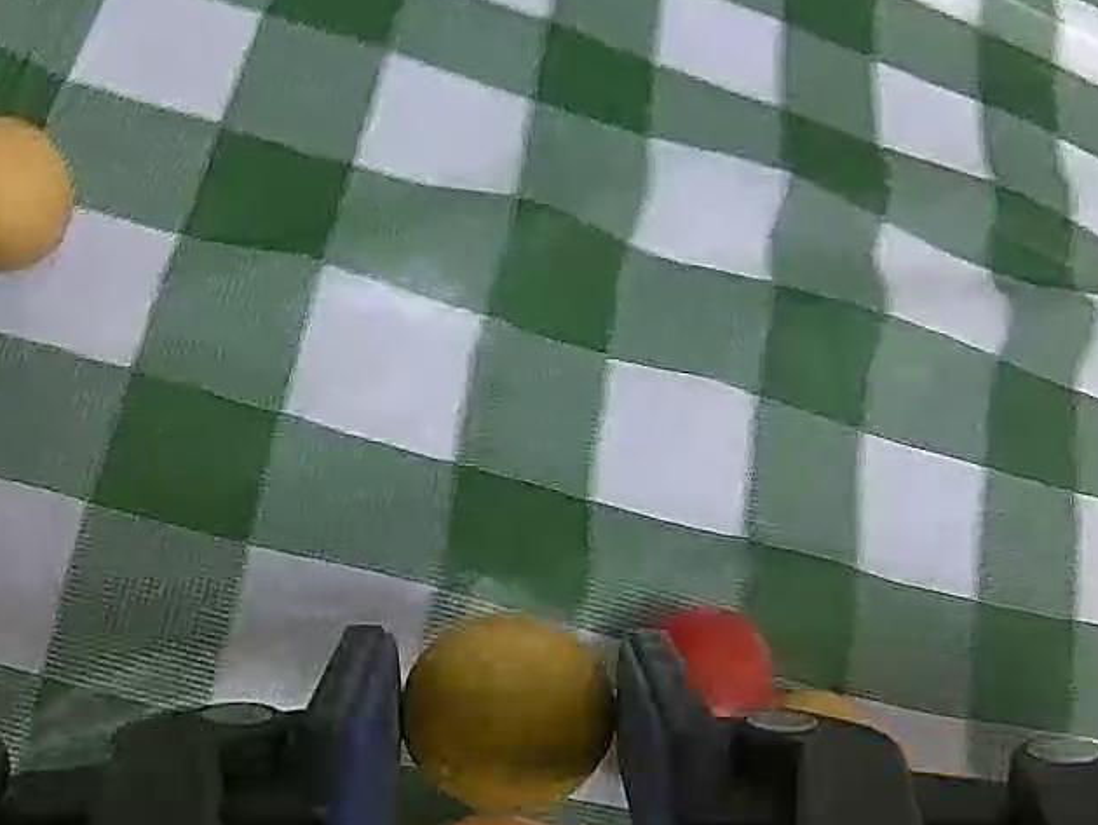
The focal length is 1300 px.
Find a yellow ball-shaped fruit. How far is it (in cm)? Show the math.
Pixel: (506, 696)
Endpoints: (508, 616), (508, 810)
Size in the image = 810 - 616 = 194 px
Actual size ≈ 2.2 cm
Distance from the camera = focal length * actual size / size in the image = 1300 * 2.2 / 194 = 14.7 cm
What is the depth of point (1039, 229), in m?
0.33
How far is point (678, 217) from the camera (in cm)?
28.6
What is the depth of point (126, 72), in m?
0.26
